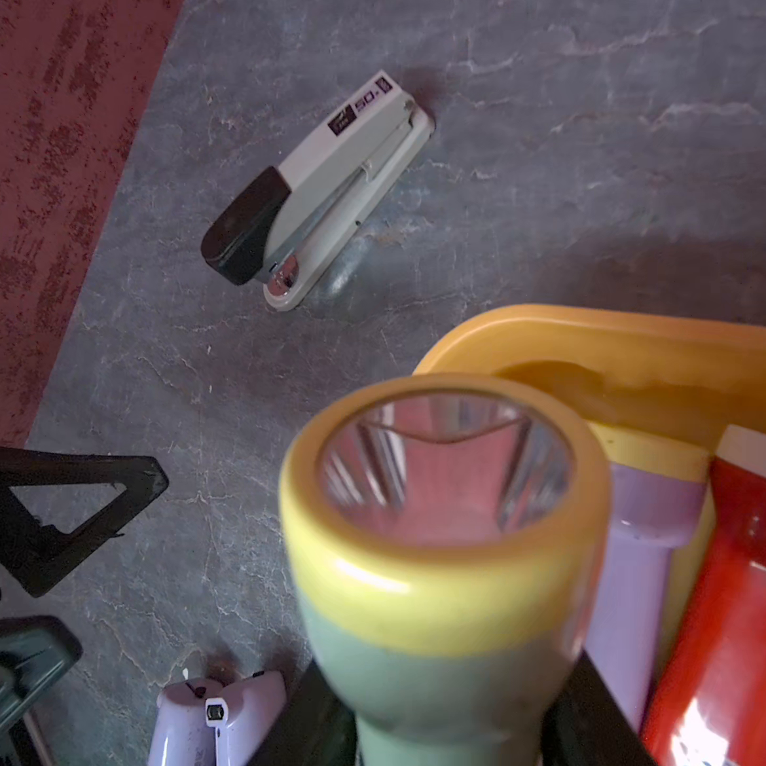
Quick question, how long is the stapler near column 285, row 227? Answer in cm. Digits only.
14
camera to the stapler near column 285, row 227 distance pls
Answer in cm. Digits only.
26
